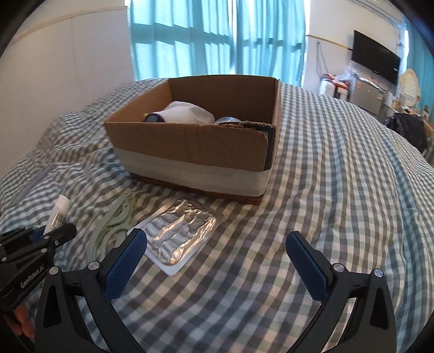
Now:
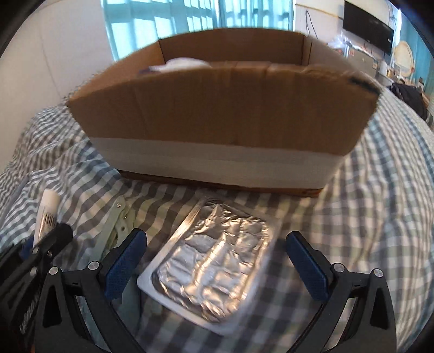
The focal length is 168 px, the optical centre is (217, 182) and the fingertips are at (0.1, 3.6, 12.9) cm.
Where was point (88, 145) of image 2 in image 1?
[110, 151]
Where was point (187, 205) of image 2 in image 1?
[168, 198]
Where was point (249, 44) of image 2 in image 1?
[233, 87]
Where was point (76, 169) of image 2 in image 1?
[99, 167]
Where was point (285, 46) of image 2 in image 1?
[261, 89]
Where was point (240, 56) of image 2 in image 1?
[226, 97]
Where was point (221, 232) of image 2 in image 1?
[183, 214]
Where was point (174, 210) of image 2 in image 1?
[159, 201]
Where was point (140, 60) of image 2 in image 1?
[153, 95]
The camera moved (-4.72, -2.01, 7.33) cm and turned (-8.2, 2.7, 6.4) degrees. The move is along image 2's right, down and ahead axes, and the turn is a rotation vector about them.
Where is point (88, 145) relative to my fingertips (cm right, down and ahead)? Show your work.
Same point in image 1: (110, 151)
Lens distortion: too large to triangulate
Depth ≈ 17.1 cm
Right of the camera ≈ -17.2 cm
Down from the camera ≈ -5.0 cm
From the fingertips = (right, down, depth) - fingertips = (-17.2, -5.0, 17.1) - (0.1, 3.6, 12.9) = (-17.3, -8.6, 4.2) cm
Is that point where the fingertips would close? no
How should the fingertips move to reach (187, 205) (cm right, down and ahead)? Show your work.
Same point in image 1: (168, 198)
Lens distortion: too large to triangulate
Depth ≈ 13.8 cm
Right of the camera = (x - centre x) × depth / focal length = (187 - 217) × 13.8 / 168 = -2.5 cm
Down from the camera = (y - centre y) × depth / focal length = (205 - 182) × 13.8 / 168 = 1.9 cm
From the fingertips = (right, down, depth) - fingertips = (-2.5, 1.9, 13.8) - (0.1, 3.6, 12.9) = (-2.6, -1.7, 0.9) cm
Is that point where the fingertips would close? maybe
